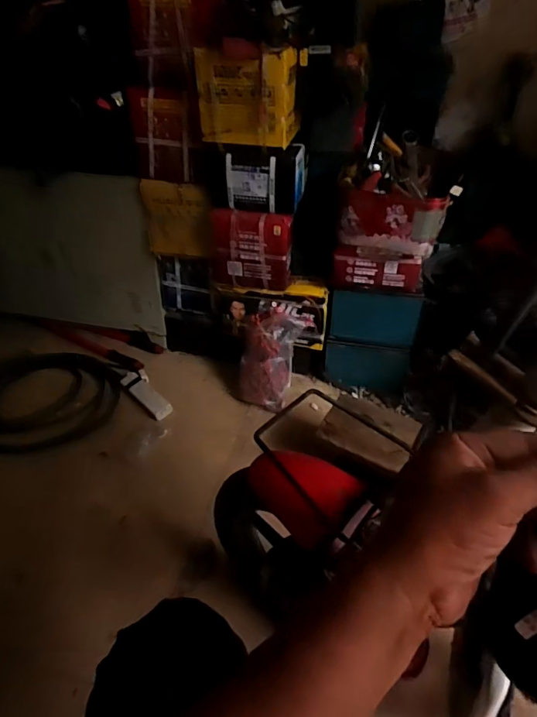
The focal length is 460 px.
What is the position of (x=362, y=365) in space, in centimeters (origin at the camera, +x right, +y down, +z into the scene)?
(27.7, 1.9, 136.4)

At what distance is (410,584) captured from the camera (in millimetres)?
248

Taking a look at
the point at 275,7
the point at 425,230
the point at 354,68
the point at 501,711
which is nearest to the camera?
the point at 501,711

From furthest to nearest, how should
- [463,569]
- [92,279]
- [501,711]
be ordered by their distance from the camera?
1. [92,279]
2. [501,711]
3. [463,569]

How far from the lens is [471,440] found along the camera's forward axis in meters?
0.291

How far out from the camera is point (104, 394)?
4.449 feet

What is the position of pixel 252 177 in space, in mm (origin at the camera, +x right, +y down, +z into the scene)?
(-37, -425, 1090)

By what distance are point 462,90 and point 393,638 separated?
5.012ft

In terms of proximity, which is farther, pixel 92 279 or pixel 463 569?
pixel 92 279

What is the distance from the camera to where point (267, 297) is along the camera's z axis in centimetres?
128.1

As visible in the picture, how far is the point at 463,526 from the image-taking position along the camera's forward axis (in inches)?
9.72

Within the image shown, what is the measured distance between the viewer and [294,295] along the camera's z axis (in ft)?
4.011

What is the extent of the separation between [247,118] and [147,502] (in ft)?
2.944

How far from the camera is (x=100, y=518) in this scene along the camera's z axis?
98.2cm

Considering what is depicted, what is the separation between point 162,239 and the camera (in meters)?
1.260

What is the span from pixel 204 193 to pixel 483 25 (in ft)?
2.905

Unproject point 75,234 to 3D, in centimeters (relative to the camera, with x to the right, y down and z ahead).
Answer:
(-63.9, -40.9, 153.5)

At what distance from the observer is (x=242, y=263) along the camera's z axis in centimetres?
121.2

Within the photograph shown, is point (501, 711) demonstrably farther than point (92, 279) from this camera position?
No

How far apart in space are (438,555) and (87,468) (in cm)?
101.1

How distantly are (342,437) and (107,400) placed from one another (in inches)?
27.36

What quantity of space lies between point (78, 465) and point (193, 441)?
0.932 ft

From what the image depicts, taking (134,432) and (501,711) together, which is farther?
(134,432)
